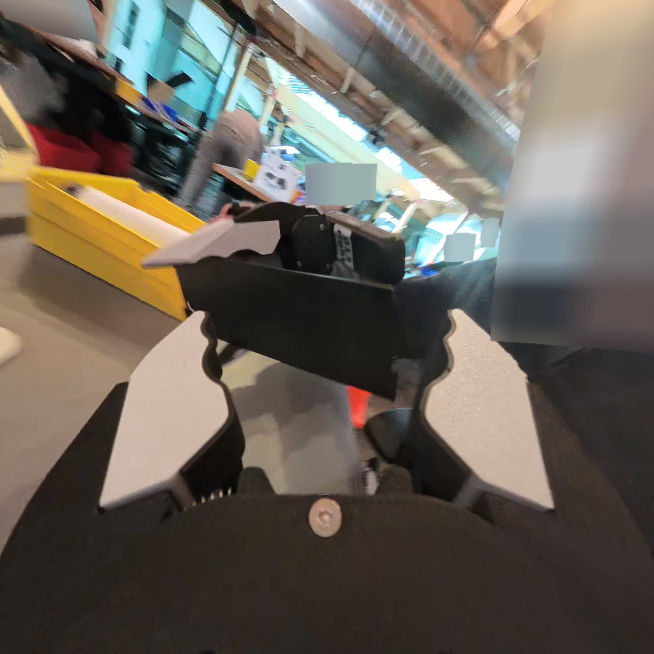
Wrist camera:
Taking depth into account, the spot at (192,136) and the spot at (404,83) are 9 ft apart.
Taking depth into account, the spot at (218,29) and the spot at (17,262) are 23 ft apart.
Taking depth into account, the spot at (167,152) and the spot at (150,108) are 3 ft apart.
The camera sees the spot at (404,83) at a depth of 11 ft.
